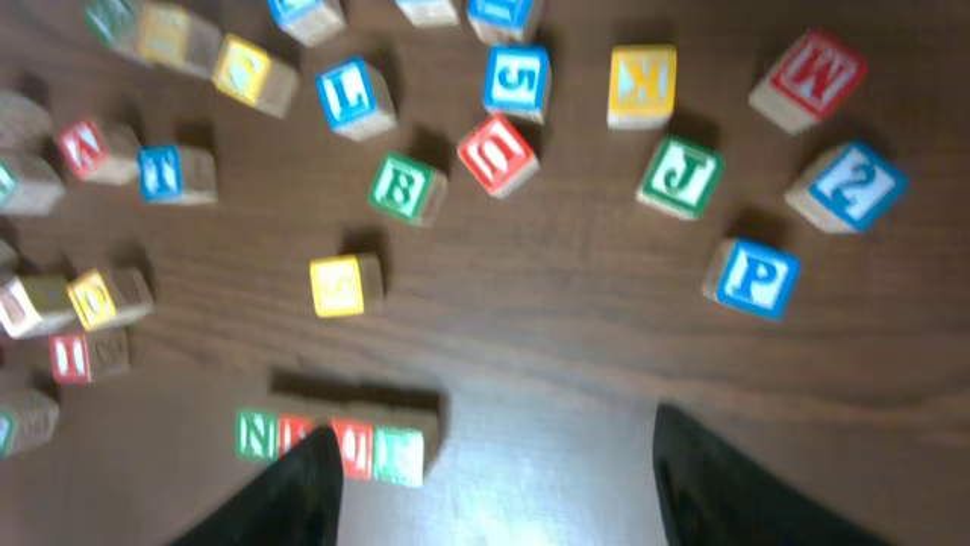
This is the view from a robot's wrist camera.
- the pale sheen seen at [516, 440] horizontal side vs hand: right
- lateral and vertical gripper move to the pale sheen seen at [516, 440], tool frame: right by 2.0 cm, down by 14.2 cm
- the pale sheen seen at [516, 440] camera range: 29.2 cm
